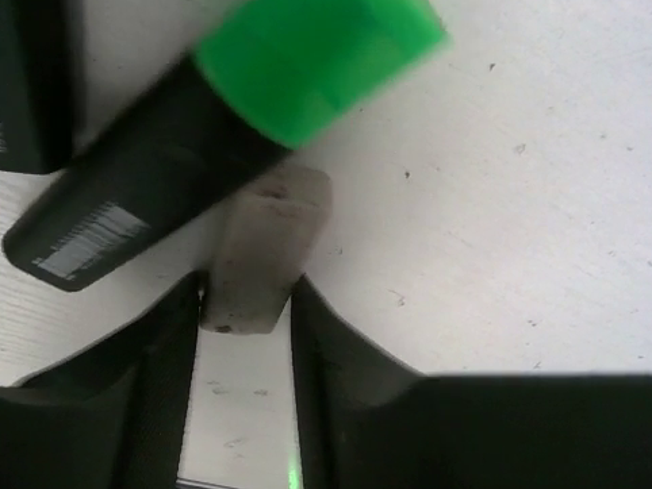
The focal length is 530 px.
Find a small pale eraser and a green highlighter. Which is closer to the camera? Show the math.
Small pale eraser: at (280, 214), depth ≈ 11.5 cm
Green highlighter: at (342, 18), depth ≈ 7.8 cm
Comparison: 7.8 < 11.5
Answer: green highlighter
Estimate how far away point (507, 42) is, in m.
0.10
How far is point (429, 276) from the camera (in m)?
0.15
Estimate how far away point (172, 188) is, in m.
0.10
